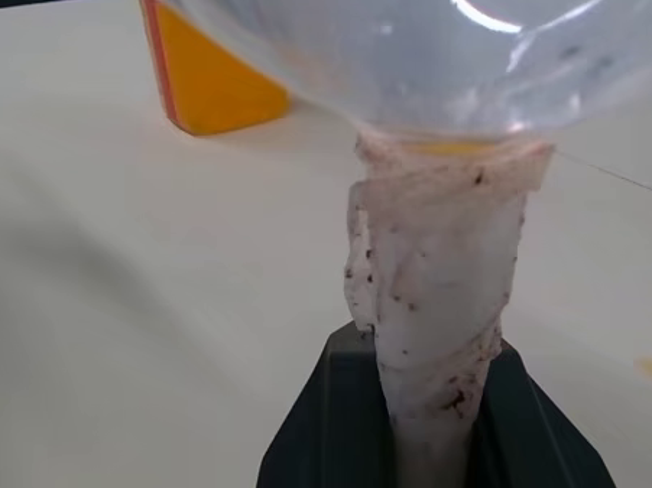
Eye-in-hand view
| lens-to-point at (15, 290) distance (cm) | 18 |
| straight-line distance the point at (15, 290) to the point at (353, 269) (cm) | 15 |
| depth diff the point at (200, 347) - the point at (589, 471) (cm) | 9 |
